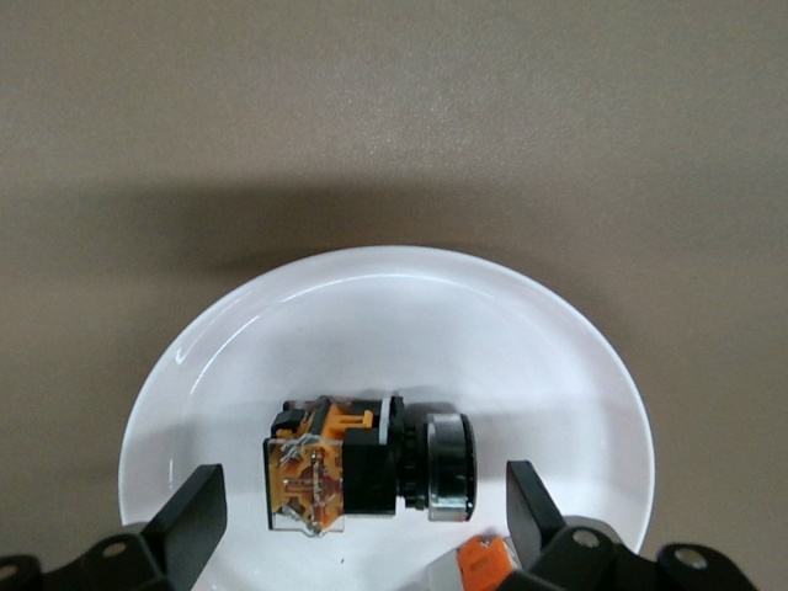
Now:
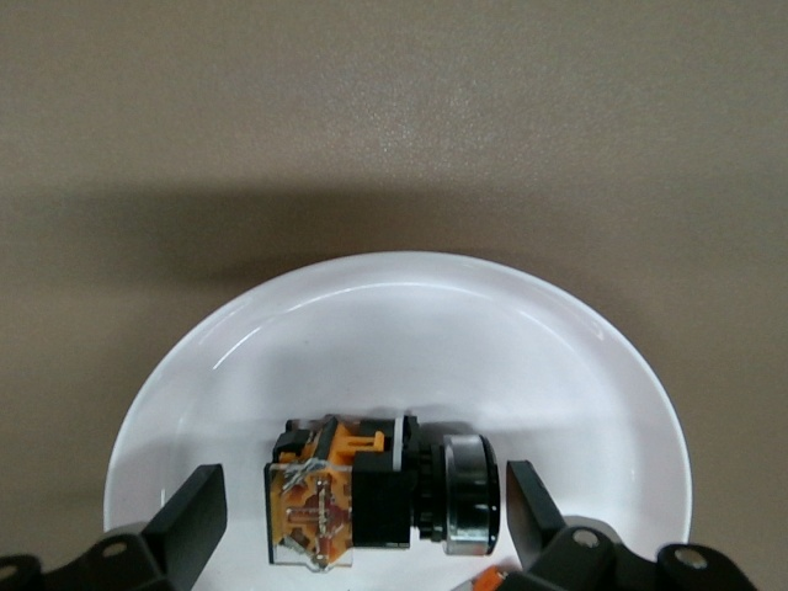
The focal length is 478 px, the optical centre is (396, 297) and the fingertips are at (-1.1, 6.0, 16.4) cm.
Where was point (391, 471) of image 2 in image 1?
[377, 445]
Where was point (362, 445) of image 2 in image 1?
[352, 422]
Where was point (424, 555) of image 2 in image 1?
[409, 522]
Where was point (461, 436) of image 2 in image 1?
[443, 415]
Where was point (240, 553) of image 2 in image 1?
[242, 522]
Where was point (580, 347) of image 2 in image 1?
[554, 335]
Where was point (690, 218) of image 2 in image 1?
[653, 213]
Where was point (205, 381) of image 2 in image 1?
[208, 366]
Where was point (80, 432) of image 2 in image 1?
[95, 415]
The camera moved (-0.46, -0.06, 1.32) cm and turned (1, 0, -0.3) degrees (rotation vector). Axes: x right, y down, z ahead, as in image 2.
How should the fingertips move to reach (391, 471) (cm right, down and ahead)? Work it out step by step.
Match in image 1: (377, 445)
Lens distortion: small
With the camera's turn undone = (377, 445) rotated by (-1, 0, 0.3) degrees = (376, 454)
Disparity in y = 454 - 471 = -17 px
Pixels from centre = 454 - 297 = 157 px
Depth = (focal length * move down - pixels from centre * move ahead) / disparity = (478 * (-0.06) - 157 * 1.32) / (-17) = (-28.68 - 207.24) / (-17) = -235.92 / (-17) = 13.9 cm
Right of the camera = (x - centre x) * depth / focal length = (391 - 396) * 13.9 / 478 = -0.1 cm
Down from the camera = (y - centre y) * depth / focal length = (471 - 297) * 13.9 / 478 = 5.1 cm
Offset = (right, down, depth) - fingertips = (-0.1, 5.1, 13.9) - (-1.1, 6.0, 16.4) = (1.0, -0.9, -2.5) cm
Between the fingers? maybe
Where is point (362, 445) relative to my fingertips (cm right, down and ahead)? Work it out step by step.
Match in image 1: (352, 422)
Lens distortion: small
With the camera's turn undone = (352, 422) rotated by (-1, 0, 0.3) degrees = (351, 431)
Disparity in y = 431 - 445 = -14 px
Pixels from centre = 431 - 297 = 134 px
Depth = (focal length * move down - pixels from centre * move ahead) / disparity = (478 * (-0.06) - 134 * 1.32) / (-14) = (-28.68 - 176.88) / (-14) = -205.56 / (-14) = 14.7 cm
Right of the camera = (x - centre x) * depth / focal length = (362 - 396) * 14.7 / 478 = -1.0 cm
Down from the camera = (y - centre y) * depth / focal length = (445 - 297) * 14.7 / 478 = 4.6 cm
Offset = (right, down, depth) - fingertips = (-1.0, 4.6, 14.7) - (-1.1, 6.0, 16.4) = (0.1, -1.4, -1.7) cm
Between the fingers? maybe
